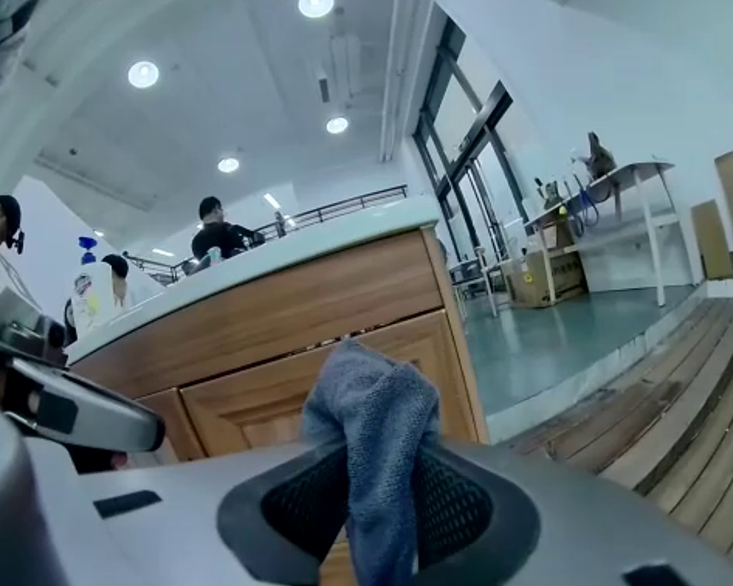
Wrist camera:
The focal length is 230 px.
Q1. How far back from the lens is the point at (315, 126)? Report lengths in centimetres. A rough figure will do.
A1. 546 centimetres.

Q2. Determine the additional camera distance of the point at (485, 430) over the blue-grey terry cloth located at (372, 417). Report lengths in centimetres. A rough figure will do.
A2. 11 centimetres.

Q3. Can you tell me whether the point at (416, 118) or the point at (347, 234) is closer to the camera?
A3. The point at (347, 234).

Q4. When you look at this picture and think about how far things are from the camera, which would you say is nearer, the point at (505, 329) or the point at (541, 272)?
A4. The point at (505, 329).

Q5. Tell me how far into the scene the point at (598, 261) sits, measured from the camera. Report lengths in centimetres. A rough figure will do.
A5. 146 centimetres.

